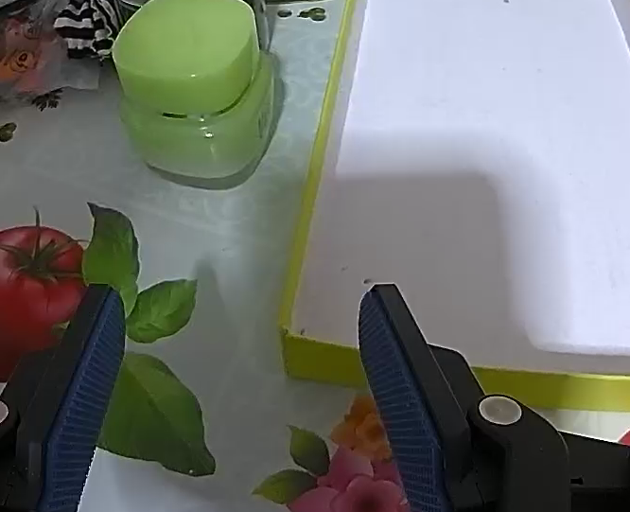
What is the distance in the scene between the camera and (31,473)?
6.9 centimetres

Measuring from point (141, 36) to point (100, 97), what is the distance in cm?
8.0

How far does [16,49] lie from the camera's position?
0.233 meters

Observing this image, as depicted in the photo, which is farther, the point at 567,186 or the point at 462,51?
the point at 462,51

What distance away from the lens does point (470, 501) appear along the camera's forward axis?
74mm

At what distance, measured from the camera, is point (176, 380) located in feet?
0.603

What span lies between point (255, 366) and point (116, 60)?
11.3 centimetres

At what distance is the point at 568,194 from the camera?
21.8 centimetres

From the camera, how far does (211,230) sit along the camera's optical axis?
0.703ft

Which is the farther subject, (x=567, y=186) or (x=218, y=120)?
(x=567, y=186)

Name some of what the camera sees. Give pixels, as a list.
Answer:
- shallow yellow-green tray (601, 370)

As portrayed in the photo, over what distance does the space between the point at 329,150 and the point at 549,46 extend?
14.5 centimetres

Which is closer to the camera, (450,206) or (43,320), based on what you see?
(43,320)

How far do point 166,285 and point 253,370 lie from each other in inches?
1.79

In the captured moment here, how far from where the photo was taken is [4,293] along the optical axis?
199 millimetres

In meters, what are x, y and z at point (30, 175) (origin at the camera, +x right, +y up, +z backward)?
(-0.122, 0.032, -0.229)

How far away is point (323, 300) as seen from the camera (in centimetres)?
19.8

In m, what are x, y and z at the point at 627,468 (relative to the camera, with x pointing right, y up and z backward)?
(0.048, -0.034, -0.076)
